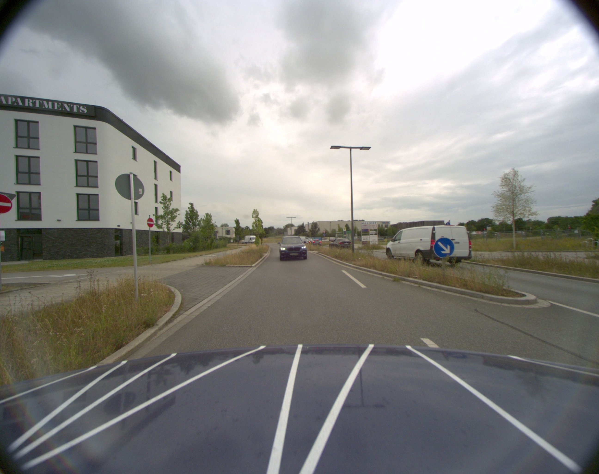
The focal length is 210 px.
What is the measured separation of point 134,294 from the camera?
5652 millimetres

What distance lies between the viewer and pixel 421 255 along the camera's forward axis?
9903 millimetres

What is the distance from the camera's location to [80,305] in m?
4.88

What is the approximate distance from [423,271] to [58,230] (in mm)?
29110

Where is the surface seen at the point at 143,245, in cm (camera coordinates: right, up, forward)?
(-1914, -81, 2563)

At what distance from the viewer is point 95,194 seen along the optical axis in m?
20.1

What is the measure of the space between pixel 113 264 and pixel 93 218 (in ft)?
35.0

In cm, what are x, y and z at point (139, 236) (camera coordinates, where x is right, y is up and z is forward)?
(-1911, 36, 2487)

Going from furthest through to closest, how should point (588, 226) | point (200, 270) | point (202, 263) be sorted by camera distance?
1. point (588, 226)
2. point (202, 263)
3. point (200, 270)

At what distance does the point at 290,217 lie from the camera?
180 feet

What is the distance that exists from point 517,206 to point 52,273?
1241 inches

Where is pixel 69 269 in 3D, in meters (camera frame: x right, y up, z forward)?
(-13.81, -1.77, 12.55)

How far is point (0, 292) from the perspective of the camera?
6.78 meters

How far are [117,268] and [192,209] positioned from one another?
18.7 metres

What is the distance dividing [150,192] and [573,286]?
117 ft

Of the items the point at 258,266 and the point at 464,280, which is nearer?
the point at 464,280

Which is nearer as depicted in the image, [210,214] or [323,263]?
[323,263]

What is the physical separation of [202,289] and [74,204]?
73.5ft

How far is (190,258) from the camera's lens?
16.8 m

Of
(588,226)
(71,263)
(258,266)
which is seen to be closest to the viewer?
(258,266)

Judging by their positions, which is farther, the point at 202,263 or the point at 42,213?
the point at 42,213

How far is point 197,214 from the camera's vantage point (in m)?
29.3

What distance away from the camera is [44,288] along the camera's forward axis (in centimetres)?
699
